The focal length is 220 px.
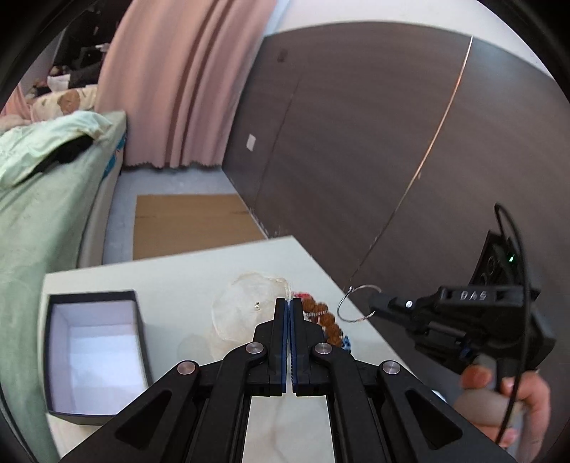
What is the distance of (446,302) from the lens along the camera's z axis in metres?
0.12

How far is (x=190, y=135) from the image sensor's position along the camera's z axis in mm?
1272

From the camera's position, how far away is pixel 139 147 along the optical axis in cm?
113.3

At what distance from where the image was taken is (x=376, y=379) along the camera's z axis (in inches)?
2.62

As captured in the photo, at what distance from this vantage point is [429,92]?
0.41 m

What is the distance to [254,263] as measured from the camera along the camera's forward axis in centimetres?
33.3

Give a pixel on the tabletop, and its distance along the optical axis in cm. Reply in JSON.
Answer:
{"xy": [192, 271], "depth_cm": 28.1}

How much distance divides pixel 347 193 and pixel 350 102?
0.35 metres

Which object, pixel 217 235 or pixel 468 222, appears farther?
pixel 217 235

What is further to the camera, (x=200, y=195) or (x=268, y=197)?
(x=200, y=195)

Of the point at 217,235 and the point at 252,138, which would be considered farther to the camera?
the point at 252,138

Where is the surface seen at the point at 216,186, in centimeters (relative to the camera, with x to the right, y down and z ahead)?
(-49.0, -42.4, 142.3)

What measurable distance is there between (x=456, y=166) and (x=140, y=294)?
696mm

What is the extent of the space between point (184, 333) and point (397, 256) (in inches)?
23.02

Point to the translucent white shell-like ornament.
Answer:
(246,306)

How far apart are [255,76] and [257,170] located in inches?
29.13

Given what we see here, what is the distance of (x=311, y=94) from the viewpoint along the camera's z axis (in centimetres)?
79.4

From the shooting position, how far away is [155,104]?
100.1 cm

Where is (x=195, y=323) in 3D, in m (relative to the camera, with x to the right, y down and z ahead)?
(-0.105, 0.086, 0.225)
